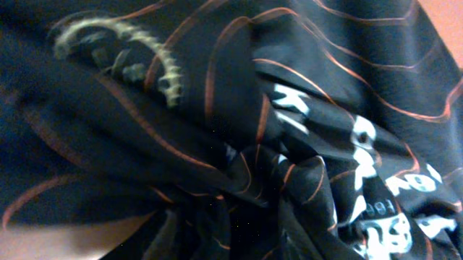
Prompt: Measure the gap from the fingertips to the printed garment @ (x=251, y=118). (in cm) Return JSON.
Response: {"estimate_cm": 4.0}

